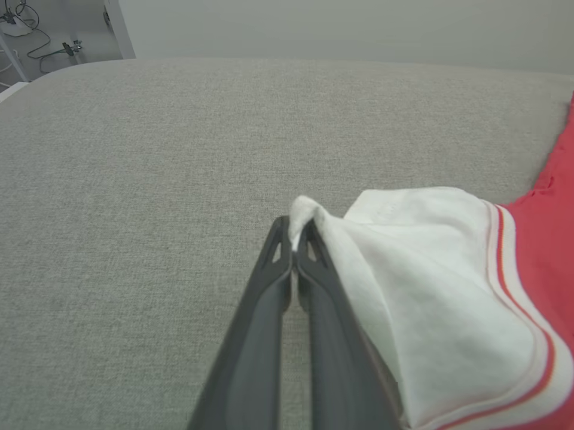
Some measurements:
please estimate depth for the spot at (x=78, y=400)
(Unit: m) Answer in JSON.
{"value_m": 0.132}
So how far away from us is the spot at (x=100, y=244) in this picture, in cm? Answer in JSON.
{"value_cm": 17.9}
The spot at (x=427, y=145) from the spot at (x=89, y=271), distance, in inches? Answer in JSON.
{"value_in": 10.4}
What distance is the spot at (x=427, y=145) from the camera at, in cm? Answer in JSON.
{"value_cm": 24.5}
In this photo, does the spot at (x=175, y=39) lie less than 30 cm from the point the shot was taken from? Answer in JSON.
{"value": false}
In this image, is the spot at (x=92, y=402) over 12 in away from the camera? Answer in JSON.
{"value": false}
